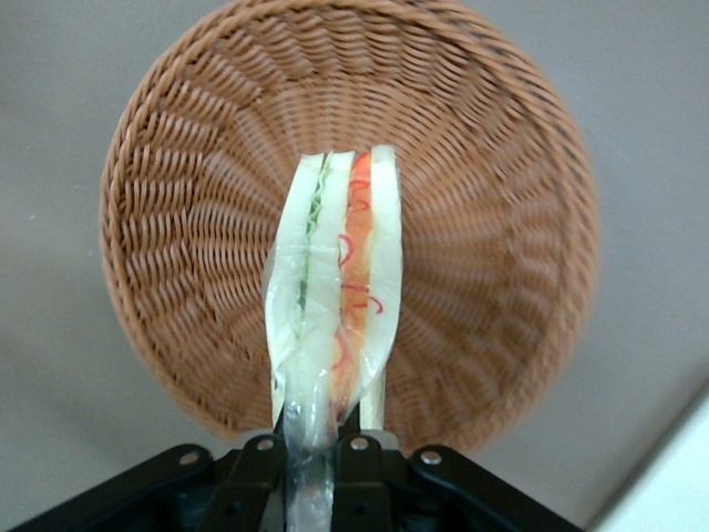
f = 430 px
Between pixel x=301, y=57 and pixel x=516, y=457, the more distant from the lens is pixel x=516, y=457.
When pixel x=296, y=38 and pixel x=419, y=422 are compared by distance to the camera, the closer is pixel x=296, y=38.
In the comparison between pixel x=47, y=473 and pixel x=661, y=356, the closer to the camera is pixel x=661, y=356.
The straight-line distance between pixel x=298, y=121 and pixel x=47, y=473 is 37.9 centimetres.
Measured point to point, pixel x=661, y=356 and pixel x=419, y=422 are 17.1 centimetres apart.
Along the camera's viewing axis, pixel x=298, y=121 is 28.0 centimetres out.
